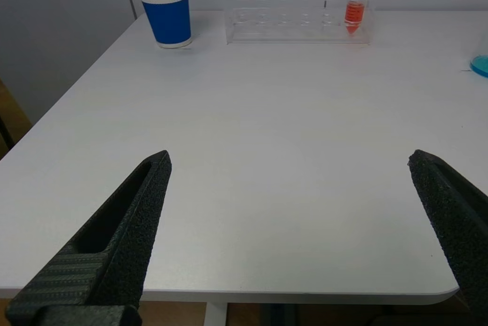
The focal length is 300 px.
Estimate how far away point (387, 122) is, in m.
0.352
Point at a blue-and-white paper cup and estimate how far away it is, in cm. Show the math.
Position in the image: (173, 22)
Edges: (150, 24), (189, 21)
Size in pixels = √((189 − 150)² + (24 − 21)²) = 39 px
True size ≈ 6.1 cm
Distance = focal length × true size ÷ size in pixels = 300 × 6.1 ÷ 39 = 46.9 cm
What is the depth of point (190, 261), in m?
0.228
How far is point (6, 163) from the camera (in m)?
0.305
